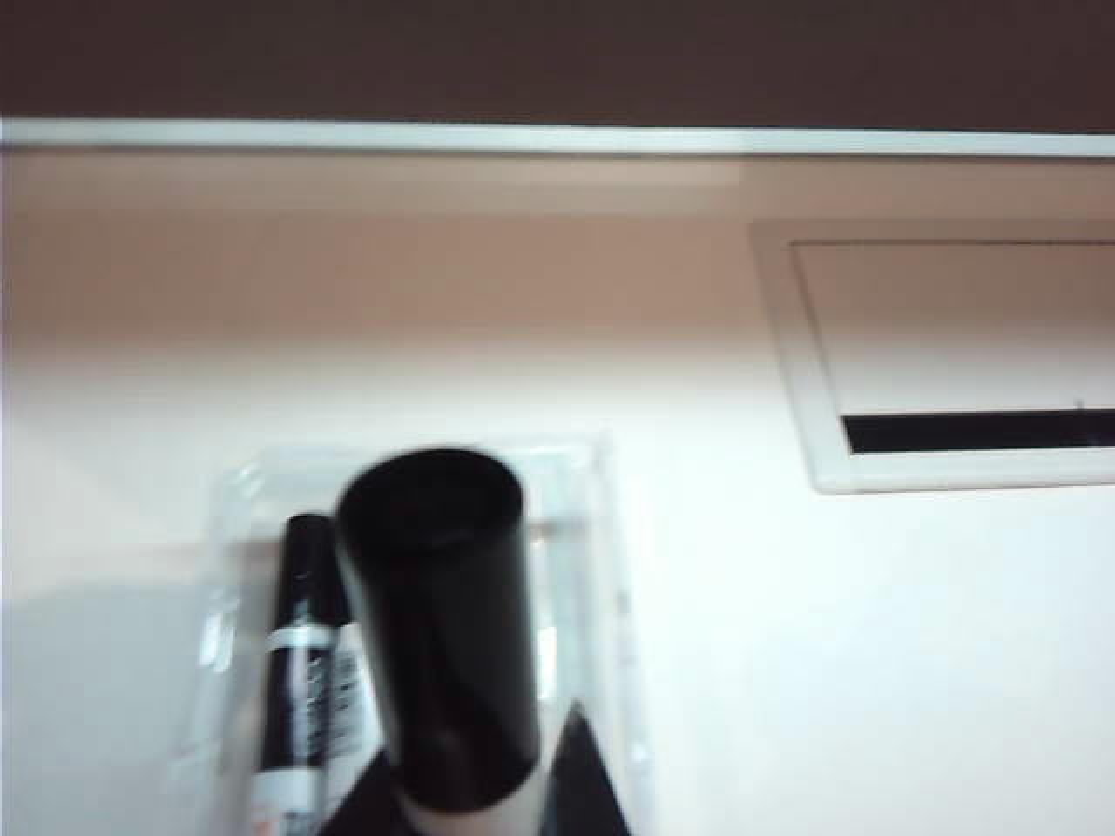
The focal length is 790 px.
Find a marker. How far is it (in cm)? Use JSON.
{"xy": [288, 788], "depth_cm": 17.9}
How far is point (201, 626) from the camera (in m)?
0.213
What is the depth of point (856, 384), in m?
0.272
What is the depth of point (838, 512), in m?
0.245
